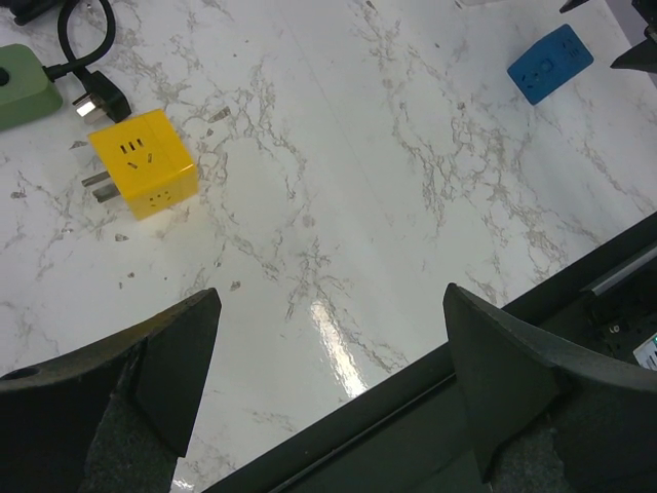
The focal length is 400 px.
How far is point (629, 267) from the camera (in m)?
0.499
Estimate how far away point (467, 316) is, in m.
0.123
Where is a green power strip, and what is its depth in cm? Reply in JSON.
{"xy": [21, 87], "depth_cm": 30.8}
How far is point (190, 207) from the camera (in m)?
0.362
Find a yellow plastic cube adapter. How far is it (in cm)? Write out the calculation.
Pixel: (142, 164)
Endpoints: (128, 119), (167, 208)
Size in pixels = √((167 - 128)² + (208 - 119)²) = 97 px
True size ≈ 7.8 cm
Distance from the camera = focal length × true size / size in pixels = 400 × 7.8 / 97 = 32.2 cm
